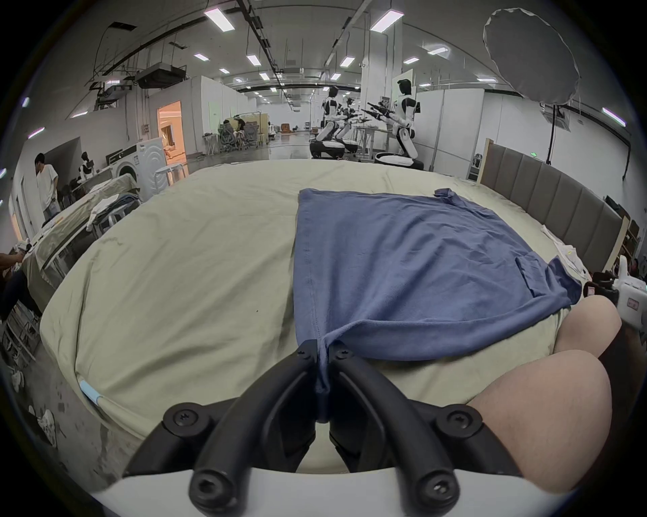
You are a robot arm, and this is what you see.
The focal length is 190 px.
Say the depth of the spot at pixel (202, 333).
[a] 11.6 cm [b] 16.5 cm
[b] 16.5 cm
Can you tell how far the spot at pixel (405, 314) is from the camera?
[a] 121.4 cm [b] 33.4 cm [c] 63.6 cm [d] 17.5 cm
[d] 17.5 cm
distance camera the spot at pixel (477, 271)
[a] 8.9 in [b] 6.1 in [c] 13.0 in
[a] 8.9 in
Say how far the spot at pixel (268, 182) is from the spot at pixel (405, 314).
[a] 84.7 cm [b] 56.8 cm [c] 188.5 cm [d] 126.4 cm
[b] 56.8 cm
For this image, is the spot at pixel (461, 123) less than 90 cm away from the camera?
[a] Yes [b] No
[b] No
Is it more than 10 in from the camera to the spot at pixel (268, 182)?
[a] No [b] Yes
[b] Yes
